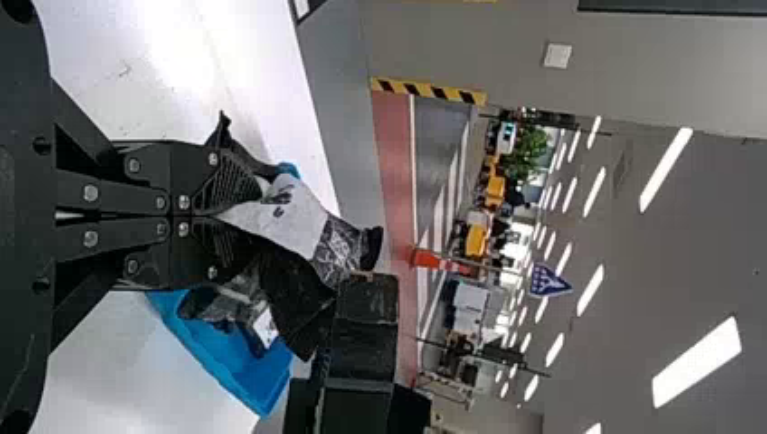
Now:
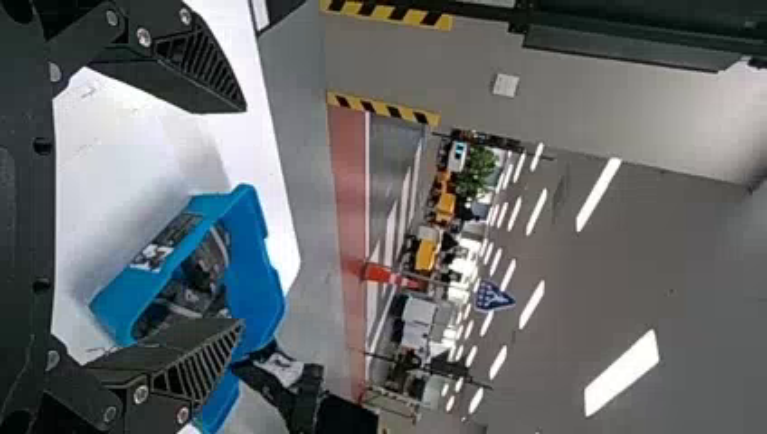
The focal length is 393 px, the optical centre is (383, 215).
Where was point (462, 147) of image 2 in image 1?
[511, 128]
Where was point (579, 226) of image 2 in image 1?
[643, 207]
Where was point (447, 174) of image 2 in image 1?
[496, 157]
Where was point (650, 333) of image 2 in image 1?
[730, 320]
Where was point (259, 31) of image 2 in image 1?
[299, 20]
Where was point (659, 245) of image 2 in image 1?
[740, 223]
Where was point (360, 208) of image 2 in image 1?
[407, 193]
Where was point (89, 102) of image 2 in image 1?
[126, 80]
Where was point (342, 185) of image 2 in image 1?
[387, 171]
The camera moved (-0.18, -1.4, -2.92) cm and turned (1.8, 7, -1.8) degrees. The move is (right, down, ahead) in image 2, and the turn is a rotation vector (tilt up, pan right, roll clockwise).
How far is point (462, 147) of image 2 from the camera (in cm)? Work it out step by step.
In image 1: (511, 128)
Lens distortion: small
Corrected for the turn = (511, 128) rotated by (-1.8, -7, 1.8) degrees = (461, 147)
Parallax in x = 461 - 462 = -1 px, too small to triangulate
Depth by eye ≈ 750.1 cm
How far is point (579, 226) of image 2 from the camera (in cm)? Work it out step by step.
In image 1: (643, 207)
Lens distortion: small
Corrected for the turn = (643, 207) rotated by (-1.8, -7, 1.8) degrees = (579, 226)
Parallax in x = 579 - 579 = 0 px, too small to triangulate
Depth by eye ≈ 461.8 cm
